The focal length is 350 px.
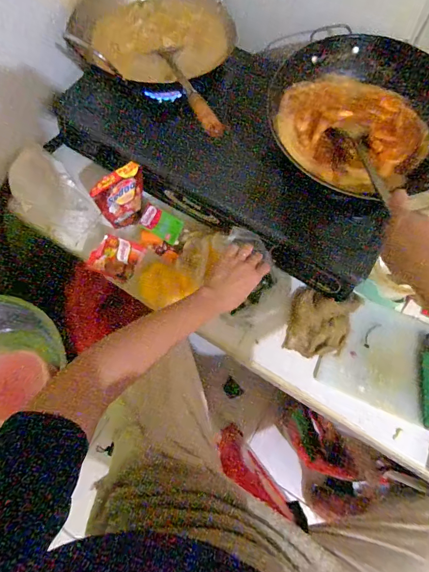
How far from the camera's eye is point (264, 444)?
1.177 m

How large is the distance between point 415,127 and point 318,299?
358 millimetres

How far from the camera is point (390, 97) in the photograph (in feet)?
2.019

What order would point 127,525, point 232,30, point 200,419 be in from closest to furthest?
1. point 127,525
2. point 200,419
3. point 232,30

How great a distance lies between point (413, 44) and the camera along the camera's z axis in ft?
1.957

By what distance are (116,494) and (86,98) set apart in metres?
0.729

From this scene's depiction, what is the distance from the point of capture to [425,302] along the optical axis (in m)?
0.731

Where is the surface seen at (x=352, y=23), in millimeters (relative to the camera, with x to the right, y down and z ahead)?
(284, -537, 676)

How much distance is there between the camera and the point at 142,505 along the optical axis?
53.4 cm

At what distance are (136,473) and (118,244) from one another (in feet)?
1.295

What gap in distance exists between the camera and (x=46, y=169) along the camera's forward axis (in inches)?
28.74

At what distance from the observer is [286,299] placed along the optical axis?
67.9 cm

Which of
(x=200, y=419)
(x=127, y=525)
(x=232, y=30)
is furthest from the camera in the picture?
(x=232, y=30)

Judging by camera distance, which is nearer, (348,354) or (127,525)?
(127,525)

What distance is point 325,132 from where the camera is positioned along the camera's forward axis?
61.1cm

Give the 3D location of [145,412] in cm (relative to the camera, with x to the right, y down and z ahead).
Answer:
(-11.3, 21.1, 60.2)

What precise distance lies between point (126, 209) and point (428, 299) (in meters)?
0.662

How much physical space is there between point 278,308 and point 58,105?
0.632 m

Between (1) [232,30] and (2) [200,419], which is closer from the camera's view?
(2) [200,419]

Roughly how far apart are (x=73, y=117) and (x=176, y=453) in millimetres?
685

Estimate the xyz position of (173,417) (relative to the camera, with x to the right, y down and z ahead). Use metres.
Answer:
(-0.068, 0.224, 0.612)

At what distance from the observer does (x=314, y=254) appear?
0.658 m
